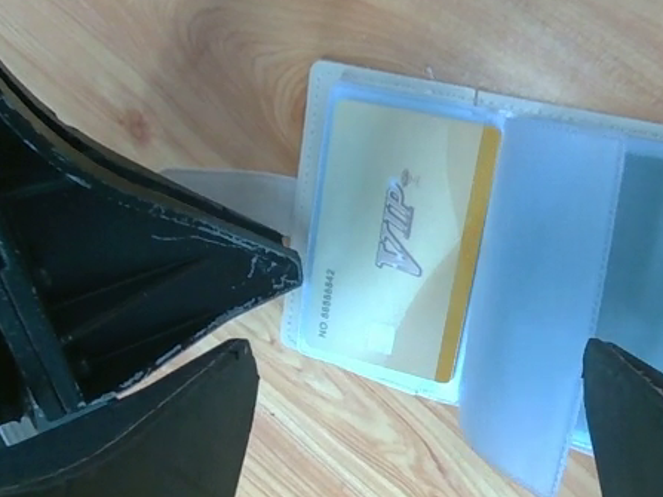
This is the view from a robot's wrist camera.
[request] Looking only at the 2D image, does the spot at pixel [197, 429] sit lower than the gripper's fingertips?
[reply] Yes.
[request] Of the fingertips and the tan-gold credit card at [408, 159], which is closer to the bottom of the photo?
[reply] The fingertips.
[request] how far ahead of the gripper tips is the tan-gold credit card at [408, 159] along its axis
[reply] Approx. 8.2 centimeters.
